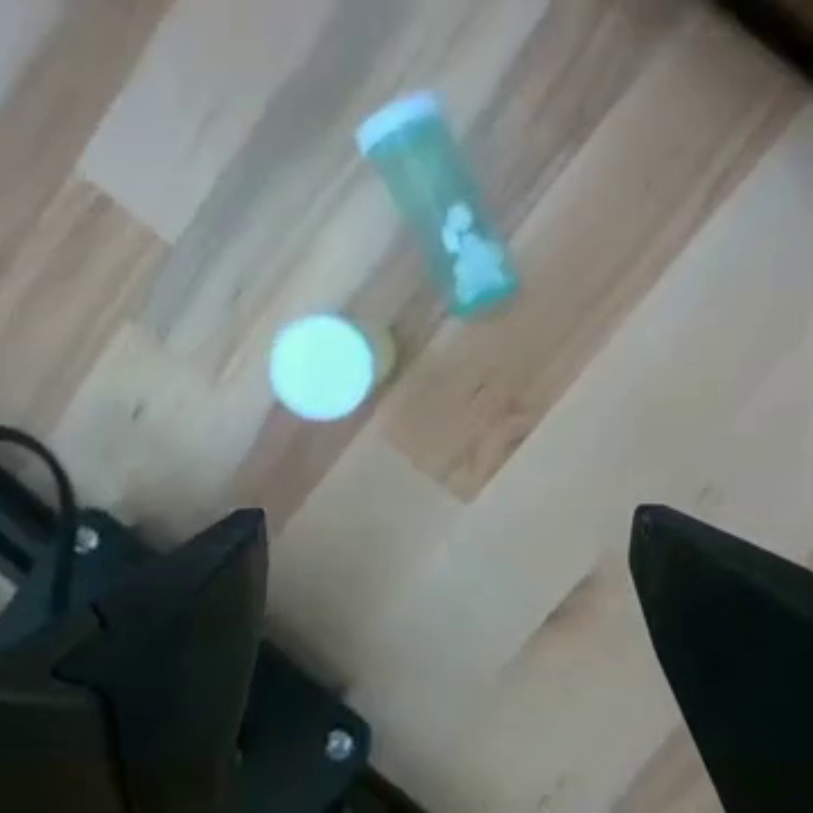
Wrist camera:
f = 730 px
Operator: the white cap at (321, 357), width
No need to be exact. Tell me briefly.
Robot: A gripper closing on the white cap at (321, 357) needs an opening of about 3 cm.
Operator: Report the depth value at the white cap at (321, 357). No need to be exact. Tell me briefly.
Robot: The estimated depth of the white cap at (321, 357) from the camera is 18 cm.
